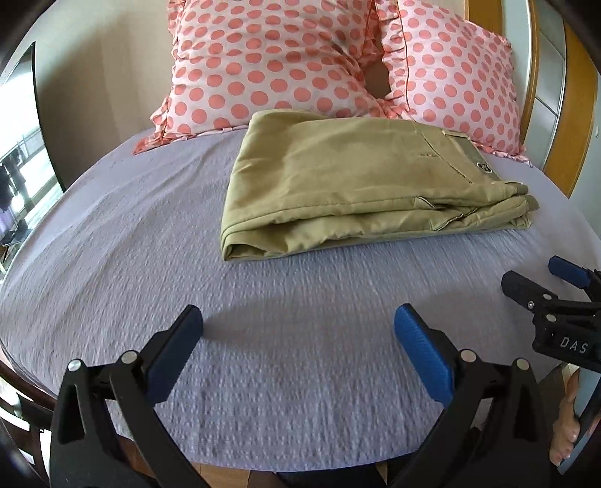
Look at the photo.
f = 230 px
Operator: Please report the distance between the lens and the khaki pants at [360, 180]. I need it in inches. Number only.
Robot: 6.6
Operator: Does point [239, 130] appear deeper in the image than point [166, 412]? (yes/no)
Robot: Yes.
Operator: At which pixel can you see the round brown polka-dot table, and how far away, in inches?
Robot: Not in view.
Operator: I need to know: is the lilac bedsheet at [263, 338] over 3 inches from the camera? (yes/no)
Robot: Yes.
